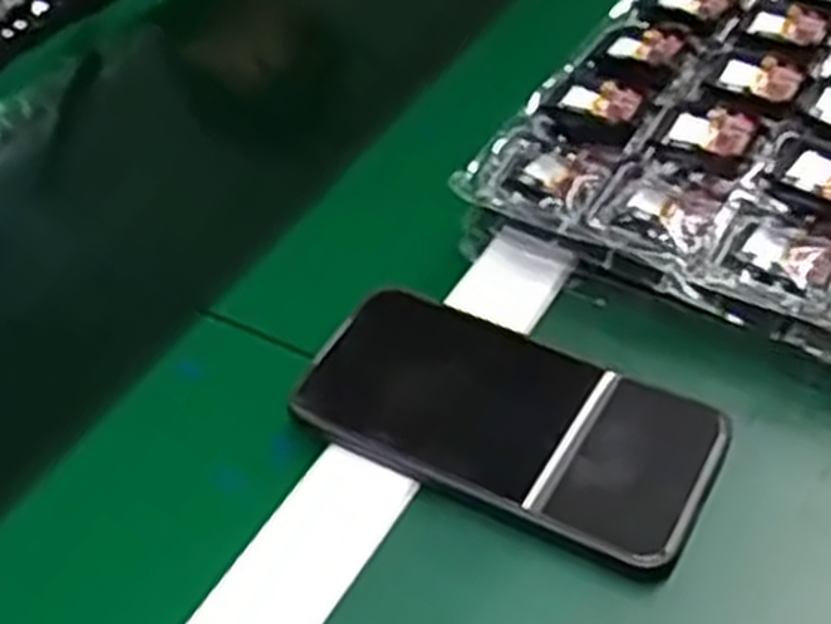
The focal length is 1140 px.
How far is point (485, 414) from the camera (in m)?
0.439
